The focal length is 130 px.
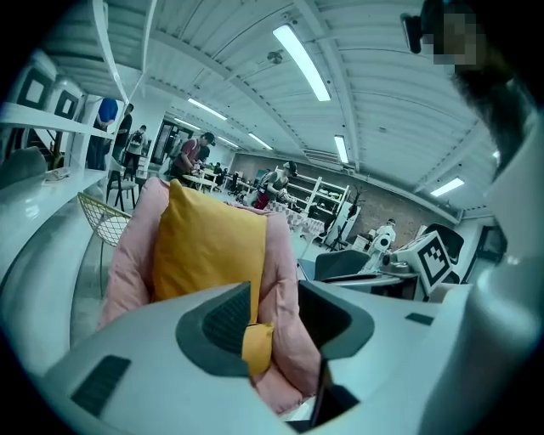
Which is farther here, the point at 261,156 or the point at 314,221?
the point at 261,156

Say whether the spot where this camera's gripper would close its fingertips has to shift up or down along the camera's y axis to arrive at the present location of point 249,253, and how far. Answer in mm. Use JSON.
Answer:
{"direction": "down", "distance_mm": 61}

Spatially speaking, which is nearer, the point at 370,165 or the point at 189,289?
the point at 189,289

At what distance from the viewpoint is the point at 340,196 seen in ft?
12.180

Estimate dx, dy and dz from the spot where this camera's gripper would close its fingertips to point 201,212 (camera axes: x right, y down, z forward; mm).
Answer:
(-198, -69, 210)

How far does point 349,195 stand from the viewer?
3.802 m

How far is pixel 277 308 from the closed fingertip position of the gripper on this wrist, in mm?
411

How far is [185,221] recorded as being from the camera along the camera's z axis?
0.288 metres

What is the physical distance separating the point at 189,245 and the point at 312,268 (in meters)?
1.136

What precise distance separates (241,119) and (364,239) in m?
5.518

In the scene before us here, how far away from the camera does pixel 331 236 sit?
12.354 ft

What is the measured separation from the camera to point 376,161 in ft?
9.261

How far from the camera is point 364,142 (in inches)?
93.34

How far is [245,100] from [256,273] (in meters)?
3.869

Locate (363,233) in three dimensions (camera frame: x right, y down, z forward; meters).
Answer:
(2.893, 0.464, 3.561)

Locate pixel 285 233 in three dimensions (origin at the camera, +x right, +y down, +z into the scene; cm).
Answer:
(5.9, 6.8, 58.5)

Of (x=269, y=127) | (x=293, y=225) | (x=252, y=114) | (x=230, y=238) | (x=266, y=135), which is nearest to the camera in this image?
(x=230, y=238)

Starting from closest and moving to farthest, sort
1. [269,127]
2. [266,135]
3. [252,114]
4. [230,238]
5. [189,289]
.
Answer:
[189,289], [230,238], [252,114], [269,127], [266,135]

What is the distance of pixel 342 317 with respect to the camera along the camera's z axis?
48 mm

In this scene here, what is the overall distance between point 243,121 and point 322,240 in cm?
486.8

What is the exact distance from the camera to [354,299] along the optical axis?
51 mm

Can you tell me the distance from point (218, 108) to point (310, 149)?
3401 millimetres

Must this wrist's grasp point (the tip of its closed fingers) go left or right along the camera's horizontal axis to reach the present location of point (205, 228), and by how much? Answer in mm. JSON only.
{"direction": "left", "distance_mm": 186}

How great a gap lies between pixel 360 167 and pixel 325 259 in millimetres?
4254

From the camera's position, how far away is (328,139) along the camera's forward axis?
307.1 centimetres

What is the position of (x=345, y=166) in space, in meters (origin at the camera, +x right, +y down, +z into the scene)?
(2.400, -1.729, 3.696)
